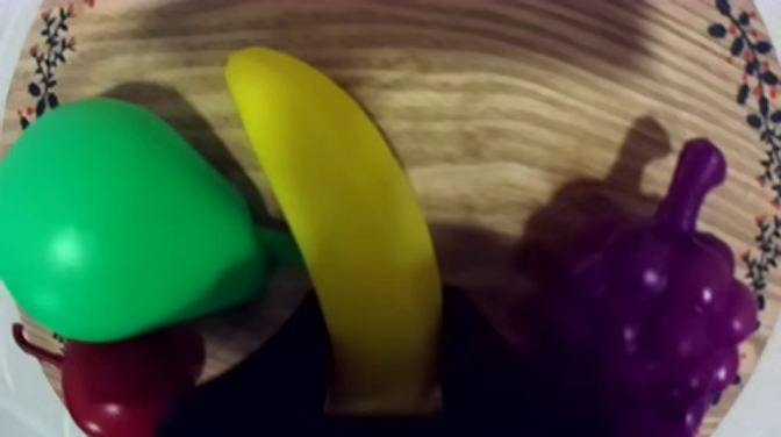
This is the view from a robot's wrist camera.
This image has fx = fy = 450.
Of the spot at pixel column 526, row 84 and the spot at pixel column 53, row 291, the spot at pixel column 526, row 84 is lower.
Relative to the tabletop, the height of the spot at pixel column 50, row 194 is 2.0 inches.
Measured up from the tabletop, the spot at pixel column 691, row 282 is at 1.8 inches.
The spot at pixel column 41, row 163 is 1.9 inches above the tabletop.
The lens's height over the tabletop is 5.0 inches.
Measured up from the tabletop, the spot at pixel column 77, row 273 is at 2.0 inches.
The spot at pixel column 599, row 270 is 1.3 inches above the tabletop.
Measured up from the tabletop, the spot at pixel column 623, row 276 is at 1.5 inches.
